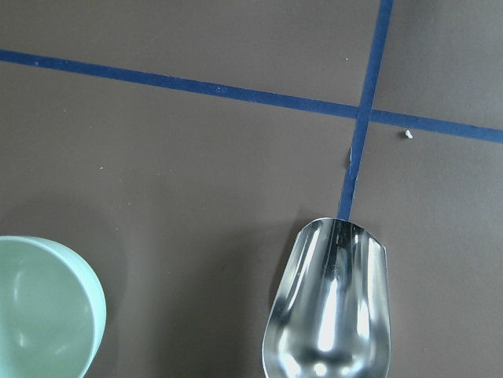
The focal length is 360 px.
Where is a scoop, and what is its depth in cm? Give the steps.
Pixel: (327, 330)
Edges: (275, 298), (387, 298)
Size in the image = 387 - 275 = 112 px
Real size ≈ 9.1 cm
Depth = focal length · real size / size in the image = 360 · 9.1 / 112 = 29.2 cm
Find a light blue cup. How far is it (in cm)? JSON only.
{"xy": [53, 309], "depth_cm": 32.4}
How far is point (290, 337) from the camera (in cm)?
28.8
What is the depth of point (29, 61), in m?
0.322
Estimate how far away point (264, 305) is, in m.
0.319
